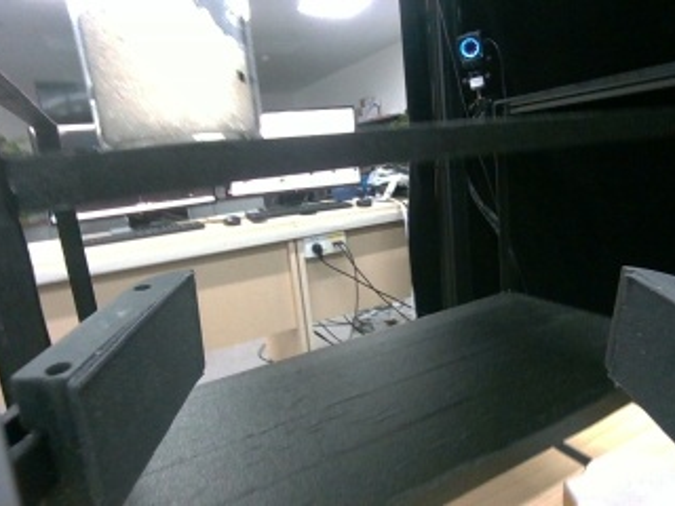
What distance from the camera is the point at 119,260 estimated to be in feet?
4.359

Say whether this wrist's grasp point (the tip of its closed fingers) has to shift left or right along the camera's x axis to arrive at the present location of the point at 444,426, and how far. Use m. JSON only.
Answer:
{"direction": "right", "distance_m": 0.036}

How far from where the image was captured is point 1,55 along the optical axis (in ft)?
11.630

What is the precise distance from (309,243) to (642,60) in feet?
3.505

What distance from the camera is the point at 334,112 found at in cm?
214.3

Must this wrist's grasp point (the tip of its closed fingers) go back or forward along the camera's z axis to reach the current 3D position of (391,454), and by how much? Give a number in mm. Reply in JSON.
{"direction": "forward", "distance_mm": 100}

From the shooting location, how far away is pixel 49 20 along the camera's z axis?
3.565 m

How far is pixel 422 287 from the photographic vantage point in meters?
1.669

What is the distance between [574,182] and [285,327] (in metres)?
1.006

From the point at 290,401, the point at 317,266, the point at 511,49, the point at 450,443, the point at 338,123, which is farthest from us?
the point at 338,123

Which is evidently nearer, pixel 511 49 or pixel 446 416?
pixel 446 416

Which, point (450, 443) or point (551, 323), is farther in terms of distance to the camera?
point (551, 323)

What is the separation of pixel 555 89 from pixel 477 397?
1160 mm

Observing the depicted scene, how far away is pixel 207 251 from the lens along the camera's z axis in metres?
1.412

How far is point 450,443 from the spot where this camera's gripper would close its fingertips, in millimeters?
135

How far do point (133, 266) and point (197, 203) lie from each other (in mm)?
546

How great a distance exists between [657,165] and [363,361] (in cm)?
88.4

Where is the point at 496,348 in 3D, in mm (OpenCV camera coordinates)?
(107, 64, 301)

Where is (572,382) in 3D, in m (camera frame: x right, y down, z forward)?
(0.132, 0.073, 0.247)

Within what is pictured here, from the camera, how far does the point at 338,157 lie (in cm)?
28.7

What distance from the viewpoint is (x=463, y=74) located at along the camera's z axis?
4.101ft

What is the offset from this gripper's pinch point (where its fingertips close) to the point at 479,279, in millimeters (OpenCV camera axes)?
(466, 81, 1410)

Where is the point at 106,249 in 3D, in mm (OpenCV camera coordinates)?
(-708, -10, 1455)

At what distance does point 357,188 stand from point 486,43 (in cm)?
101.1

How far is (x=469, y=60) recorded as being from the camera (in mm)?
1227

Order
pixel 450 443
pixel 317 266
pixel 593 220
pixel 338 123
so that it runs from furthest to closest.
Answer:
pixel 338 123, pixel 317 266, pixel 593 220, pixel 450 443
